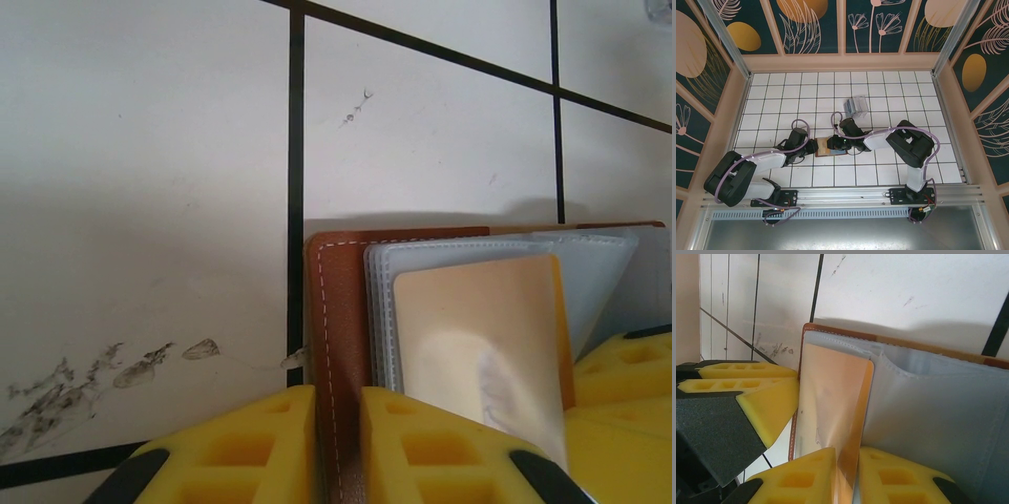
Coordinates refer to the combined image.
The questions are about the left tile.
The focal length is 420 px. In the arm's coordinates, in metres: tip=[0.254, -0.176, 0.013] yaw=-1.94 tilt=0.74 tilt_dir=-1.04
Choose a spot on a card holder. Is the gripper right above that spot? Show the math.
Card holder: pixel (338, 305)
Spot straight below the gripper: (340, 405)
Error right in the picture ≈ 0.000 m
Error up in the picture ≈ 0.023 m
Picture right, in the arm's axes = (cos(yaw), sin(yaw)) = (cos(-1.94), sin(-1.94)) = (-0.361, -0.933)
Picture up, in the arm's axes = (-sin(yaw), cos(yaw)) = (0.933, -0.361)
Move = error right × picture right + error up × picture up = 0.000 × (-0.361, -0.933) + 0.023 × (0.933, -0.361) = (0.021, -0.008) m
Target = tip + move = (0.254, -0.176) + (0.021, -0.008) = (0.275, -0.184) m
Distance to move = √(0.021² + (-0.008)²) = 0.022 m
Lined up (within 0.02 m)? 0.022 ≥ 0.02, so no
